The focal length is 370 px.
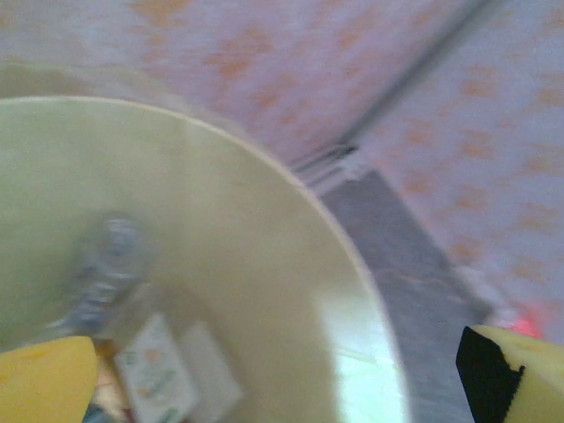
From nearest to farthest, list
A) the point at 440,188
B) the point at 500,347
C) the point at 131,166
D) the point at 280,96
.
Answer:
the point at 500,347 < the point at 131,166 < the point at 280,96 < the point at 440,188

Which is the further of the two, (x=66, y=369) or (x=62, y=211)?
(x=62, y=211)

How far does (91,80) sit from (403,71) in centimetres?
49.9

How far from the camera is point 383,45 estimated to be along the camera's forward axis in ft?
1.393

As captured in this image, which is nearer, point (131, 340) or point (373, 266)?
point (131, 340)

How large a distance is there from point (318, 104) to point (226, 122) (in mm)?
168

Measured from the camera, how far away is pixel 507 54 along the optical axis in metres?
0.503

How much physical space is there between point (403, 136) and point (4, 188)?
1.991 feet

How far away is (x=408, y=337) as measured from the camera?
0.569 m

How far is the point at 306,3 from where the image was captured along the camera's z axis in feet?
0.829

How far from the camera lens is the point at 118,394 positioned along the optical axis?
30.9 centimetres

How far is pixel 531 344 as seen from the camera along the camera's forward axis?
0.259ft

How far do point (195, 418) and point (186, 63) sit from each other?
0.279 meters

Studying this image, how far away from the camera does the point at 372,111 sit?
0.652 meters

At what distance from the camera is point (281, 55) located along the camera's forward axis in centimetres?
29.6

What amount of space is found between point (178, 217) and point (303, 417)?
0.518 ft

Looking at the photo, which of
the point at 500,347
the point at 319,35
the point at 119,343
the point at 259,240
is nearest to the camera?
the point at 500,347

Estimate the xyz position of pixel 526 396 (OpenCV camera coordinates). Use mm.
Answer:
(46, 34, 70)

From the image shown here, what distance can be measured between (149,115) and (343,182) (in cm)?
49.9

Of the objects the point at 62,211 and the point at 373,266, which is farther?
the point at 373,266

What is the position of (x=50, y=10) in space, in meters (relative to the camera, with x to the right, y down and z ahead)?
(-0.093, -0.081, 0.143)

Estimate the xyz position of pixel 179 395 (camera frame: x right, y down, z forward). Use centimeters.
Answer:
(-7.7, 13.9, 27.6)

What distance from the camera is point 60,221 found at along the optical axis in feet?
0.775
